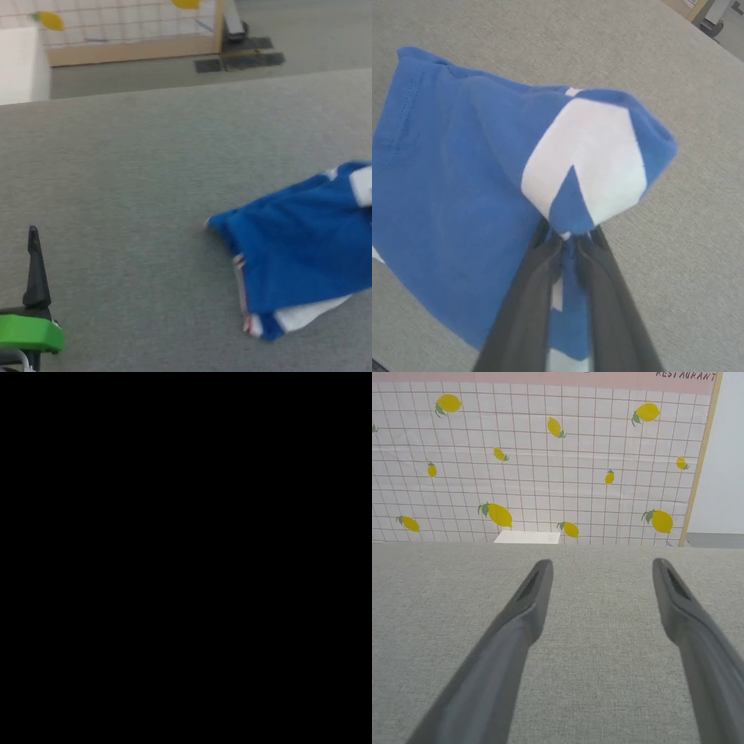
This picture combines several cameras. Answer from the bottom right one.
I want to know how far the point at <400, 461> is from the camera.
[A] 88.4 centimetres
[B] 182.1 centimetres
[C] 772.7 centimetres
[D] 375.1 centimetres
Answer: A
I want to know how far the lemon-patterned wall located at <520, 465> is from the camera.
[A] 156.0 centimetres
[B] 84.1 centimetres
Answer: B
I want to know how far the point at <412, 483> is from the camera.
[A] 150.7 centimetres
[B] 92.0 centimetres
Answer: B
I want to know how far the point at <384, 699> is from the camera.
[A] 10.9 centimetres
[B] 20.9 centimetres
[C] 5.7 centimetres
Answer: B
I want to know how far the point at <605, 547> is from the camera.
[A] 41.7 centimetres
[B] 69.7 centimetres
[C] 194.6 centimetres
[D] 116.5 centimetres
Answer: A
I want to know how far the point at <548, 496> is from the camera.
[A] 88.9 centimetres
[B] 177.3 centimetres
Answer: A
